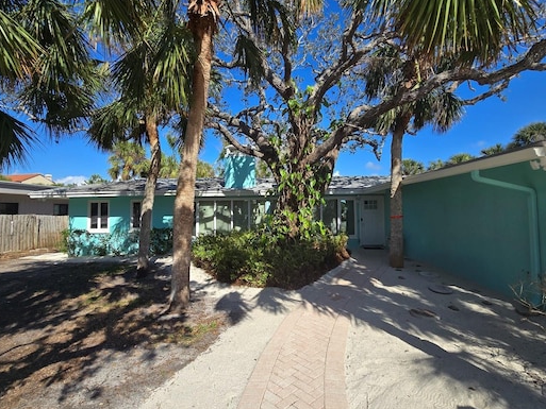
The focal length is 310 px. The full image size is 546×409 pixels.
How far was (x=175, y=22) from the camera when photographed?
547cm

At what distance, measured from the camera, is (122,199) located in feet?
45.4

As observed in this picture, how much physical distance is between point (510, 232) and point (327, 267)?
433 cm

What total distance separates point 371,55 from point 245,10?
478cm

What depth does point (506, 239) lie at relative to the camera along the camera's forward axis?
669 centimetres

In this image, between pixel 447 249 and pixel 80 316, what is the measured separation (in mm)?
9558

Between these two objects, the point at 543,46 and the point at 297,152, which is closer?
the point at 543,46

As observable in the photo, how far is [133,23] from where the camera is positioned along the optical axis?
4585 millimetres

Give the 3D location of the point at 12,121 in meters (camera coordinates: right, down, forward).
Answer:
(-3.74, -1.19, 4.39)

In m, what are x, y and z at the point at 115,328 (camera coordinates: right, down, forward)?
(-2.65, 2.10, 5.22)

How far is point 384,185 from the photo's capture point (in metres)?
11.5

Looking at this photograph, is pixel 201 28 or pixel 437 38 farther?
pixel 201 28

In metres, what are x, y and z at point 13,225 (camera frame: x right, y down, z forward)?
(-12.34, 1.00, 14.64)

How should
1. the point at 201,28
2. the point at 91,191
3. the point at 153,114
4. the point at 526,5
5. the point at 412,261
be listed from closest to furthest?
the point at 526,5
the point at 201,28
the point at 153,114
the point at 412,261
the point at 91,191

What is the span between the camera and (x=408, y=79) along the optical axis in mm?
7728

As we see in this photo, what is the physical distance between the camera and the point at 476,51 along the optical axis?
3.40 meters

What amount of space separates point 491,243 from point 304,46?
10.0 meters

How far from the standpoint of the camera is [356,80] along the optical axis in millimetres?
13015

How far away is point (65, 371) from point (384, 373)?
394 cm

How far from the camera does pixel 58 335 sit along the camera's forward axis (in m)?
5.09

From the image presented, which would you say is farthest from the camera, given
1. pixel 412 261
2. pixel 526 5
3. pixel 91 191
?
pixel 91 191

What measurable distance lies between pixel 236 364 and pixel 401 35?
4221mm
